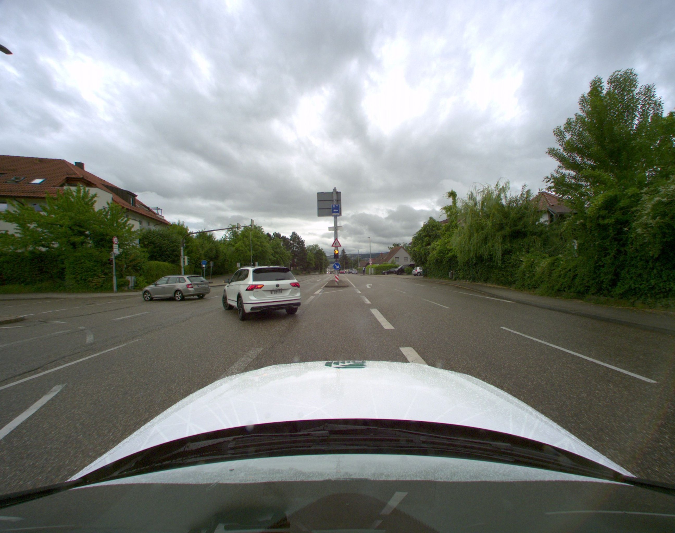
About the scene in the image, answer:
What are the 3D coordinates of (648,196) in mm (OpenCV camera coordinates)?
(9133, -2010, 7545)

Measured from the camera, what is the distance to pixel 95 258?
19.9 meters

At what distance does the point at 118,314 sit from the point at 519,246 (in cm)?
2062

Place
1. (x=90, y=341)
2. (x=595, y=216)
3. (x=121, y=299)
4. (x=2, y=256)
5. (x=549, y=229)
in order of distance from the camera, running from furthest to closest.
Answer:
(x=2, y=256)
(x=121, y=299)
(x=549, y=229)
(x=595, y=216)
(x=90, y=341)

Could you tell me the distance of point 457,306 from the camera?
9.33m

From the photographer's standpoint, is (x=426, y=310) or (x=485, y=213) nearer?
(x=426, y=310)

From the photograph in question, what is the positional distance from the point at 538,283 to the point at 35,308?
25.5 metres

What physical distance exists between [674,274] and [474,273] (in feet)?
49.0

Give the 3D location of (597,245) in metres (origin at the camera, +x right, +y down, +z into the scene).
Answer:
(9.27, -0.69, 9.17)

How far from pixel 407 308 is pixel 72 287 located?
25.2 metres

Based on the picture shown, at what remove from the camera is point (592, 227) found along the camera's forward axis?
878 cm

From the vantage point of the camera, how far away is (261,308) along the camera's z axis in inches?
276

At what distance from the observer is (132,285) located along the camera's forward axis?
21299 millimetres

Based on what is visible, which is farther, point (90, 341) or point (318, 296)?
point (318, 296)

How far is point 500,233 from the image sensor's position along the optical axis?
16111 mm

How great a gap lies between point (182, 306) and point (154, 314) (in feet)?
6.58

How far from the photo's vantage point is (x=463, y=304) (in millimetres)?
10102

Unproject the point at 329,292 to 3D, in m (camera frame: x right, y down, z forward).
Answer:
(-0.79, 1.68, 15.81)

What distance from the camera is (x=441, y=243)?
25853mm

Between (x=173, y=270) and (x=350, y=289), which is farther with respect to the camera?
(x=173, y=270)

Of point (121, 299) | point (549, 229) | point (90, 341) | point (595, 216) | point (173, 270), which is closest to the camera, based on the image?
point (90, 341)

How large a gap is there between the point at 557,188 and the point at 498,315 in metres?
6.75

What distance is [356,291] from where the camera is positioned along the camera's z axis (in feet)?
51.4
